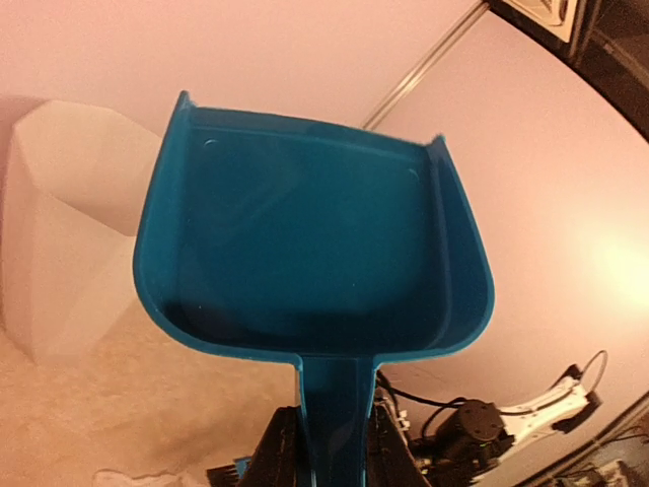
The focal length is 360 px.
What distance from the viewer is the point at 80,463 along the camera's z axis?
300 millimetres

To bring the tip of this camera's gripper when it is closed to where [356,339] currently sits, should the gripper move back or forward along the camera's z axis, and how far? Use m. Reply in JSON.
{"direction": "forward", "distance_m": 0.026}

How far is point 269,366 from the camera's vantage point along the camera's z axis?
0.677 m

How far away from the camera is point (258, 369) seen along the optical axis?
65.1 centimetres

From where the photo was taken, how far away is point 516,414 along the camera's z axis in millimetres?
425

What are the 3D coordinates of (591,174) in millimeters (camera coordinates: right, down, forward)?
(617, -163, 661)

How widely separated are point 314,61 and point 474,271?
0.617m

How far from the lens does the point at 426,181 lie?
6.20 inches

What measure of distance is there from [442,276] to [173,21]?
470mm

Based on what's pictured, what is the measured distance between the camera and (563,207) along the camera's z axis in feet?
2.290

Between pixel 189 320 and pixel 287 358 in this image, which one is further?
pixel 189 320

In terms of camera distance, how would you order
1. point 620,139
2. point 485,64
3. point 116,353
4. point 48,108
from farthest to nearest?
point 485,64 > point 620,139 > point 116,353 > point 48,108

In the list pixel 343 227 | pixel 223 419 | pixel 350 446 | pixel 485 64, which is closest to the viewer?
pixel 350 446

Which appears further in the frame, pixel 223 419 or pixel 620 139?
pixel 620 139

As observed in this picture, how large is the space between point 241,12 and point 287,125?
424 mm

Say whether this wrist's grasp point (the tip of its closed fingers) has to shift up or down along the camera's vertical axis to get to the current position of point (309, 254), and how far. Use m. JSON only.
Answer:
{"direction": "up", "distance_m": 0.047}

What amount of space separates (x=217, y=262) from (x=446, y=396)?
34.26 inches

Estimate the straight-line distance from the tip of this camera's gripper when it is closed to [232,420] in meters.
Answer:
0.510

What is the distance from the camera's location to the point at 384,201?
147mm

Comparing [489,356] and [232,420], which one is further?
[489,356]

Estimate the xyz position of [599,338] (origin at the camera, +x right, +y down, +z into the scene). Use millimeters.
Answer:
(642, 220, 648)

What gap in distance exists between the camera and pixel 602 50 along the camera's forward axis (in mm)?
2058

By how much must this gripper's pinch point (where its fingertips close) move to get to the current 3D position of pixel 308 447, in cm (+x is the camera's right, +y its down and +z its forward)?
(-0.5, -0.1, -1.6)

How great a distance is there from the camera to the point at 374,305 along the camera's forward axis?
0.416 feet

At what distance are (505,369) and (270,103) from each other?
79.4 centimetres

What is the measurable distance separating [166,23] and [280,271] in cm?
44.2

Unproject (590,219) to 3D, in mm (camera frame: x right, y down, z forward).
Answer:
(608, -56, 666)
